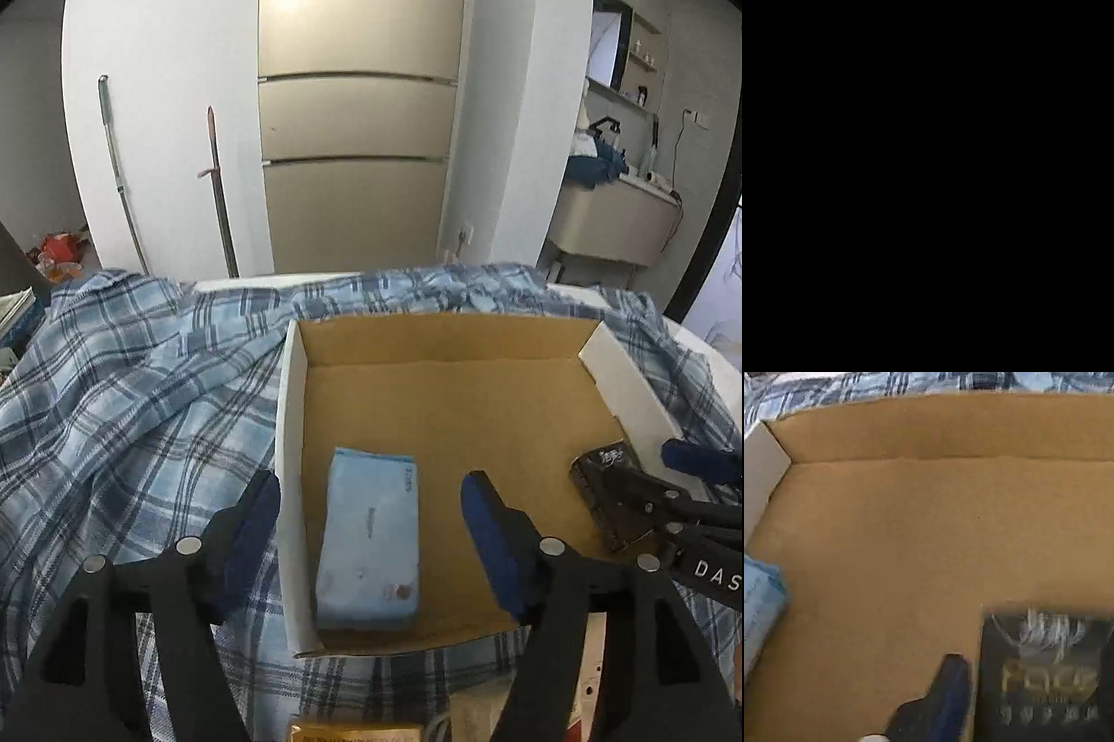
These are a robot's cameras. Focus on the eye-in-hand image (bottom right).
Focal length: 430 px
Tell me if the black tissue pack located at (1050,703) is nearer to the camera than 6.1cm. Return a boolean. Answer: False
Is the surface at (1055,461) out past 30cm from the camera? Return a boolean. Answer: False
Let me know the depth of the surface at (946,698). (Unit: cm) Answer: 8.9cm
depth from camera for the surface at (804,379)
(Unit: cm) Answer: 33.5cm
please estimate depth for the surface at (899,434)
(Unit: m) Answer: 0.222m
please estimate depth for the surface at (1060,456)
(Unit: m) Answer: 0.198m
